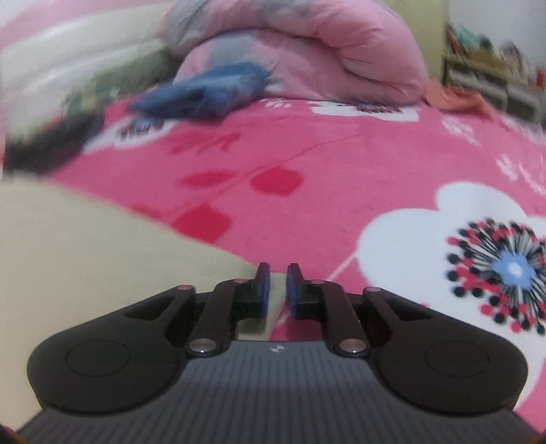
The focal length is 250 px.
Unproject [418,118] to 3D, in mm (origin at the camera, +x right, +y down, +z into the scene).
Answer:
(272, -179, 413)

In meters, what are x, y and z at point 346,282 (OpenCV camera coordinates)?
(0.043, 0.044, 0.151)

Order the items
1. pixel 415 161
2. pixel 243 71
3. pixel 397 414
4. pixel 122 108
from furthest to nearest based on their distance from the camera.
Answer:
pixel 122 108 → pixel 243 71 → pixel 415 161 → pixel 397 414

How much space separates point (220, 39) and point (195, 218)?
0.55 meters

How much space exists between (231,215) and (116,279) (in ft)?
0.34

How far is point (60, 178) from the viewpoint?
0.945 feet

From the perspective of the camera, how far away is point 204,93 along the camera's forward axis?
358 mm

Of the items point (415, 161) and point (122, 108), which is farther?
point (122, 108)

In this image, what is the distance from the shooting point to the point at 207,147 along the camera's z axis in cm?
32.7

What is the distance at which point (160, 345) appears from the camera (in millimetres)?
52

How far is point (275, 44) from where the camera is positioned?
1.550 ft

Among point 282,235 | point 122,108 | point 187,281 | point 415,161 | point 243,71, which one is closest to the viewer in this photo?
point 187,281

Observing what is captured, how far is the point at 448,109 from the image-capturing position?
18.53 inches

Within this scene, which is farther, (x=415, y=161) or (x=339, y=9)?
(x=339, y=9)

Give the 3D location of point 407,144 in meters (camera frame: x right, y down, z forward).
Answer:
(0.179, -0.090, 0.309)

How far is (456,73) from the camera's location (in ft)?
4.20

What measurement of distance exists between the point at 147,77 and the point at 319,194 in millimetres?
804

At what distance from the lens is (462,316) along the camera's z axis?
11.7 cm

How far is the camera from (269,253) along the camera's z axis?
0.570ft

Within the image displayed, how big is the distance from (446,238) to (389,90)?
38.8cm

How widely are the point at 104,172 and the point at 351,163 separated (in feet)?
1.06

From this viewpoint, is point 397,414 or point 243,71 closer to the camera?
point 397,414

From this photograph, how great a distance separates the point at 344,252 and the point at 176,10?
0.85 meters
